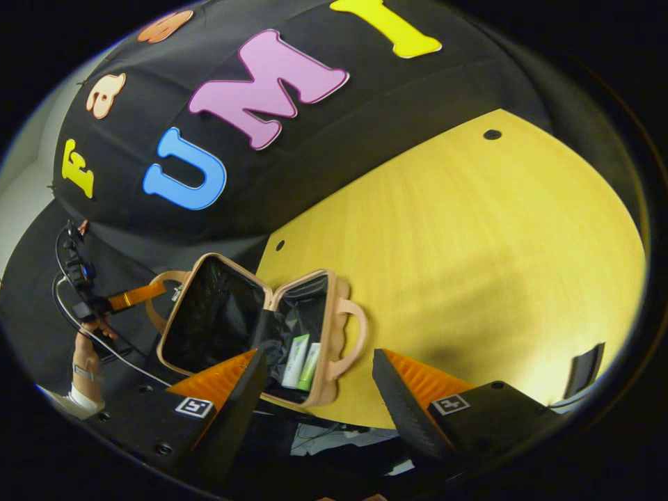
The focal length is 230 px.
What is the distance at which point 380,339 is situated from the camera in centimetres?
36.8

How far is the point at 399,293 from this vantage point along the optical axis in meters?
0.402

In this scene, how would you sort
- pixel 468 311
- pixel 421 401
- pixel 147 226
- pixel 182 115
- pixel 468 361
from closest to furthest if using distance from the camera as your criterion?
pixel 421 401 < pixel 468 361 < pixel 468 311 < pixel 182 115 < pixel 147 226

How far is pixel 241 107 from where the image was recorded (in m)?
0.432

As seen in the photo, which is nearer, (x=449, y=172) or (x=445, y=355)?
(x=445, y=355)

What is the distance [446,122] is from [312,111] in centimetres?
38.5

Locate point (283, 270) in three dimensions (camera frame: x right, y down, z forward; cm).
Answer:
(-17.0, 7.6, 73.9)

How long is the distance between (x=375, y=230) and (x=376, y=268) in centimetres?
12.3

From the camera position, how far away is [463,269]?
33.3cm

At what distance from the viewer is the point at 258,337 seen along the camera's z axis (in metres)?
0.506

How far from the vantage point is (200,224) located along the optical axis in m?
0.785

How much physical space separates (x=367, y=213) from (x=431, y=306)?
1.138 ft

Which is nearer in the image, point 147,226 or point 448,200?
point 448,200

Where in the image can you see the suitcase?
(256, 334)

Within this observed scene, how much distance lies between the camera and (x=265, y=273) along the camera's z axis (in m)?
0.821

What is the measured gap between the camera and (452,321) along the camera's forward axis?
0.298 m

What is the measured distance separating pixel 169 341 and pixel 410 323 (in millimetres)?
494

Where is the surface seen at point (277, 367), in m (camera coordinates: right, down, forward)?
(-0.130, 0.321, 0.458)
